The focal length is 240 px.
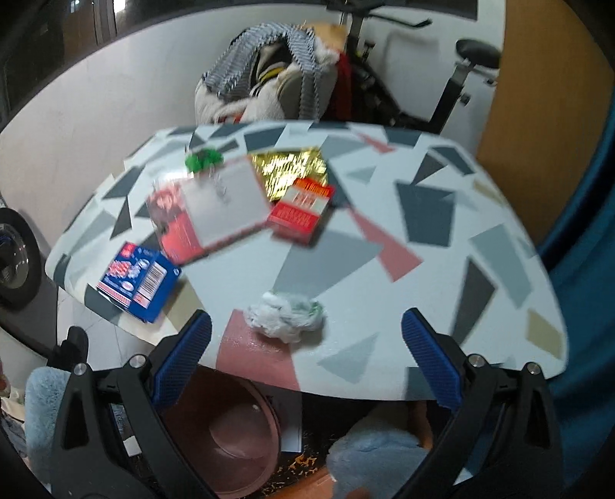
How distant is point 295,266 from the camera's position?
268mm

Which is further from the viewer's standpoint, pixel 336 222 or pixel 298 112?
pixel 298 112

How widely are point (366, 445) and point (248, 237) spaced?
37.9 cm

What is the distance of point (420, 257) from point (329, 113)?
856 mm

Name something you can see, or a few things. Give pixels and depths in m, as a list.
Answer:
- crumpled paper (286,315): 0.187 m
- gold wrapper (290,171): 0.352 m

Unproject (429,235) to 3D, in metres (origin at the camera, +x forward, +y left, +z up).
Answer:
(0.288, -0.164, 0.015)

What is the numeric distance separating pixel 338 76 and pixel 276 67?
259 millimetres

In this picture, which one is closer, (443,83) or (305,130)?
(305,130)

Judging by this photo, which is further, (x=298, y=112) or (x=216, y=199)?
(x=298, y=112)

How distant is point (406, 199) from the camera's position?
338mm

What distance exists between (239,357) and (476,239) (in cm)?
34.1

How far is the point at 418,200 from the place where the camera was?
337 mm

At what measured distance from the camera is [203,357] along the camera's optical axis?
20.6 centimetres

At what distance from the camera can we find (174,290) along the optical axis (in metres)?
0.25

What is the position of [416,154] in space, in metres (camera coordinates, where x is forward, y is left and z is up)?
(0.437, -0.230, 0.195)

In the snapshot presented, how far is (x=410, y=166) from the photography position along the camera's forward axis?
0.41 meters

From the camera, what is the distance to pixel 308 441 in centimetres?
46.8

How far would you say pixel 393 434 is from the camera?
11.80 inches
